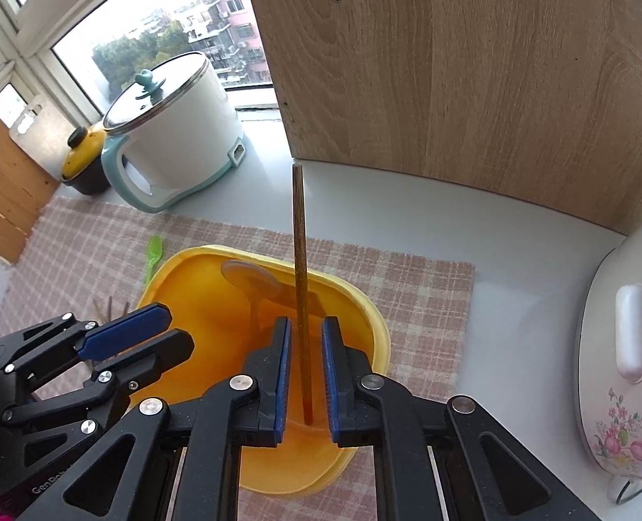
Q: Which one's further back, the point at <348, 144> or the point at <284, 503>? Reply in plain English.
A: Looks like the point at <348, 144>.
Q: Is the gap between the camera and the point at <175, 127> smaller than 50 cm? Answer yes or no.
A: Yes.
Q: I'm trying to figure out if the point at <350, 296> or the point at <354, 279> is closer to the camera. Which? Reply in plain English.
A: The point at <350, 296> is closer.
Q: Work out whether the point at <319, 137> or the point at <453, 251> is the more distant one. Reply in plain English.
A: That's the point at <319, 137>.
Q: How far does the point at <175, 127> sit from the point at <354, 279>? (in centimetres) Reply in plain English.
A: ~26.4 cm
